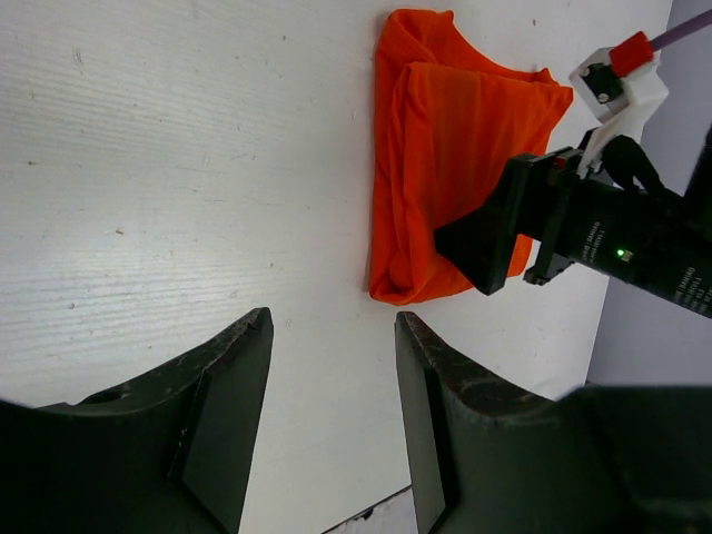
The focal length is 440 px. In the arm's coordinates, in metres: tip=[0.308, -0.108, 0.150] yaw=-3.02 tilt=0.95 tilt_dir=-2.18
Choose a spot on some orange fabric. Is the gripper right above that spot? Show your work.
Orange fabric: at (456, 114)
Going straight down, the gripper lands at: (178, 259)
Offset right in the picture ≈ 0.207 m
Offset up in the picture ≈ 0.090 m
Picture right, in the arm's axes = (cos(yaw), sin(yaw)) = (cos(-3.02), sin(-3.02)) = (-0.993, -0.121)
Picture up, in the arm's axes = (-sin(yaw), cos(yaw)) = (0.121, -0.993)
Move = offset right * picture right + offset up * picture up = 0.207 * (-0.993, -0.121) + 0.090 * (0.121, -0.993) = (-0.195, -0.114) m
New position = tip + move = (0.308, -0.108) + (-0.195, -0.114) = (0.113, -0.222) m
Length of the move = sqrt((-0.195)^2 + (-0.114)^2) = 0.226 m
Lined up (within 0.02 m)? 0.226 >= 0.02, so no
